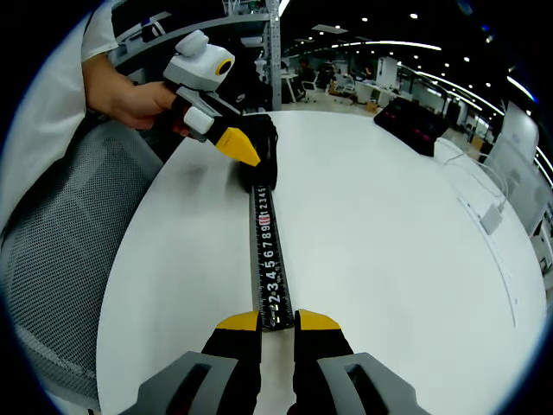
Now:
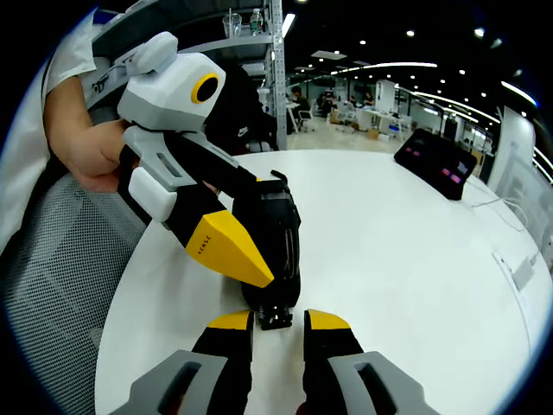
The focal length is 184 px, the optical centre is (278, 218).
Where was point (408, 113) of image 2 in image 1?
[409, 91]
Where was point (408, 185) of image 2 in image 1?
[381, 139]
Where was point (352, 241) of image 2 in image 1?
[321, 164]
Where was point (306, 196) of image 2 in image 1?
[291, 139]
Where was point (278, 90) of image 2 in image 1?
[274, 62]
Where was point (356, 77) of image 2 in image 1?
[357, 51]
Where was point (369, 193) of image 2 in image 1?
[342, 140]
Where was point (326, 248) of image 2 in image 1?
[301, 167]
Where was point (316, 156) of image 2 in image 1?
[304, 115]
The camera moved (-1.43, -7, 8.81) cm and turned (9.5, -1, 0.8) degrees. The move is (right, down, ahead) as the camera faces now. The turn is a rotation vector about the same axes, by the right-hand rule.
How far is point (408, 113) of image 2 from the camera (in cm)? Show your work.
In image 1: (409, 91)
Lens distortion: too large to triangulate
Depth ≈ 369.9 cm
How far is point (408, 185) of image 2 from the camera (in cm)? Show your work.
In image 1: (381, 139)
Lens distortion: too large to triangulate
Depth ≈ 32.3 cm
